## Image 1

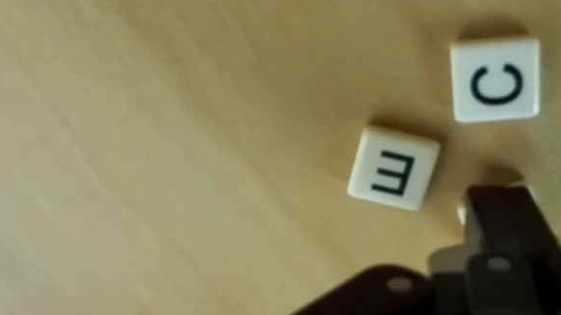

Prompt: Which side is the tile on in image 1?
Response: right

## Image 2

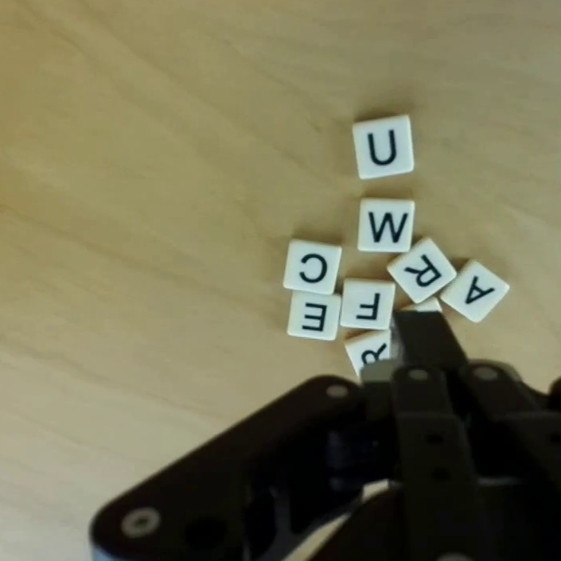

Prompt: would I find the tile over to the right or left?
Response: right

